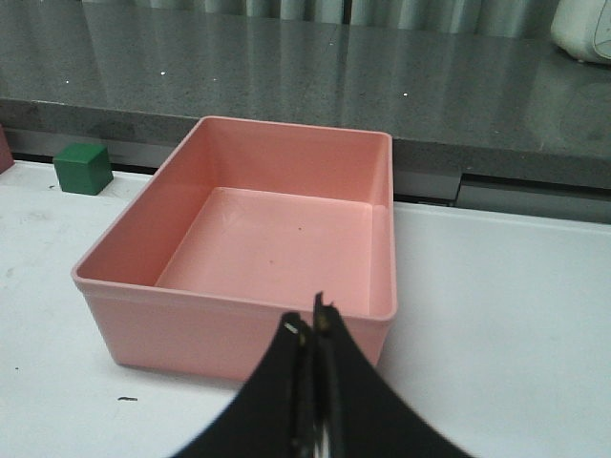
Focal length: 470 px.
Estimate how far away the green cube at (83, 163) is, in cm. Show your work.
Actual size ≈ 6.5 cm
Edge pixels: (83, 144), (83, 193)
Size in the image = 193 - 144 = 49 px
Distance from the camera = focal length * actual size / size in the image = 470 * 6.5 / 49 = 62.3 cm
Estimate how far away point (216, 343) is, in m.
0.362
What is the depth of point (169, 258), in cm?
51.0
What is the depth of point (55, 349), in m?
0.414
